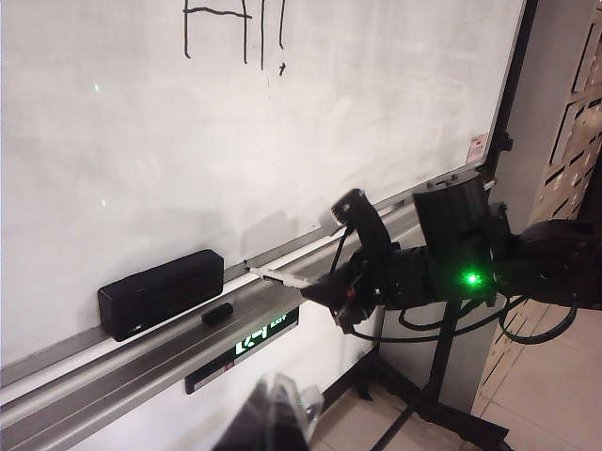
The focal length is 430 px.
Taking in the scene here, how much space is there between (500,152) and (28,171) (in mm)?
1080

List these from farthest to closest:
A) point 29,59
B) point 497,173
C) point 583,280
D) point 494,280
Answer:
point 497,173 > point 494,280 > point 583,280 > point 29,59

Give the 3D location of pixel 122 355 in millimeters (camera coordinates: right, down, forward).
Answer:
(-183, 127, 422)

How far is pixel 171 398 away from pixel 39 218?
0.74m

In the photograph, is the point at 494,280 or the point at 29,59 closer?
the point at 29,59

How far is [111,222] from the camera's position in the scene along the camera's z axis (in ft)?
1.24

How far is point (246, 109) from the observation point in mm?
446

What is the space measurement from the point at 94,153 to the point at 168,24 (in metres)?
0.12

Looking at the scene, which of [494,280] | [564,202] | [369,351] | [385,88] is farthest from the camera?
[369,351]

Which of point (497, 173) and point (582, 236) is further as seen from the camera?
point (497, 173)

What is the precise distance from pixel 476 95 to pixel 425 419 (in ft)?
4.01

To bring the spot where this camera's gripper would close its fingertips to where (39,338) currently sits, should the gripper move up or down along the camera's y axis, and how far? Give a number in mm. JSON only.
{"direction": "down", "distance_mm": 58}

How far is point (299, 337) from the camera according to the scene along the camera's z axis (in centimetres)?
130.5

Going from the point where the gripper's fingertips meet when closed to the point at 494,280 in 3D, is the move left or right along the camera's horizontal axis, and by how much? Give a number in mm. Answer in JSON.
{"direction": "right", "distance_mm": 169}

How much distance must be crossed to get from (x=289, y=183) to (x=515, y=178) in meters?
0.82

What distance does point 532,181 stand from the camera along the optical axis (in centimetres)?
111.1

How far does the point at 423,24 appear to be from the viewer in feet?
2.12

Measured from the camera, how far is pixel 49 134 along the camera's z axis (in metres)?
0.31

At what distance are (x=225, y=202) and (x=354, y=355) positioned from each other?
52.02 inches

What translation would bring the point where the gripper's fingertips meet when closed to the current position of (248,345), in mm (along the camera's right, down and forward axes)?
(-148, 273, 1023)

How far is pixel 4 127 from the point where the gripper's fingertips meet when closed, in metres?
0.30

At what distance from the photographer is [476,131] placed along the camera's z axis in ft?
3.24

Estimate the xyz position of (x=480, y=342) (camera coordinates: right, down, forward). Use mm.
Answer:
(552, 374, 1385)

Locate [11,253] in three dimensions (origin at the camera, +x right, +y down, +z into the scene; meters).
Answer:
(-0.225, 0.020, 0.325)

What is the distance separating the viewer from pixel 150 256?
1.389 feet

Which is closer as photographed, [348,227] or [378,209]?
[348,227]

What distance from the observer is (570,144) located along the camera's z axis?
1.19 metres
